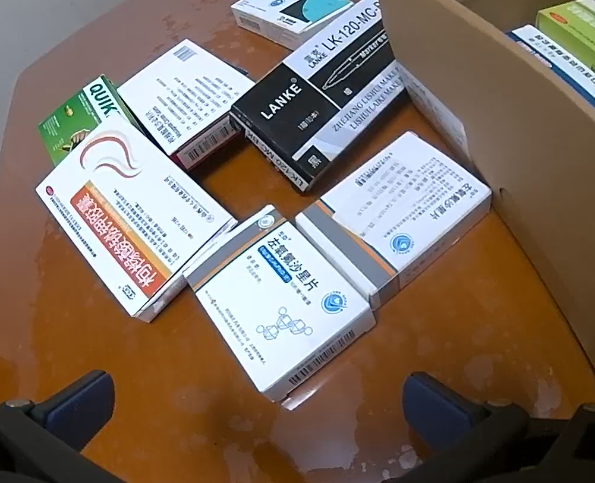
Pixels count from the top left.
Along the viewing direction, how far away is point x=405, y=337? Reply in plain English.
In camera coordinates, point x=405, y=337 has a depth of 7.3 inches.
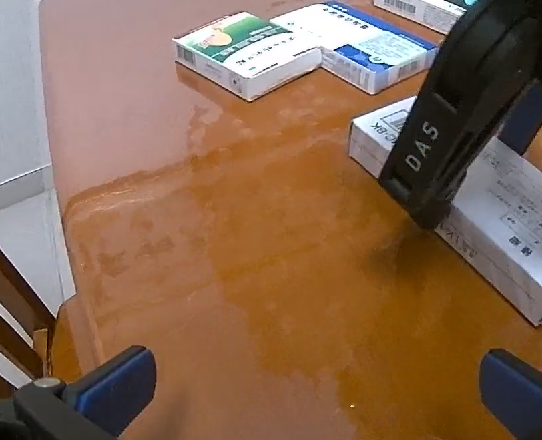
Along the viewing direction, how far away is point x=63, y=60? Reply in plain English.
In camera coordinates, point x=63, y=60 has a depth of 15.3 inches.
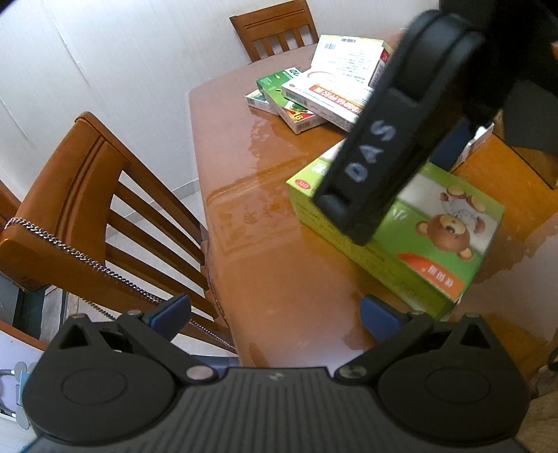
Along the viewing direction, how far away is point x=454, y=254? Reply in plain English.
In camera coordinates, point x=454, y=254 has a depth of 4.8 inches.
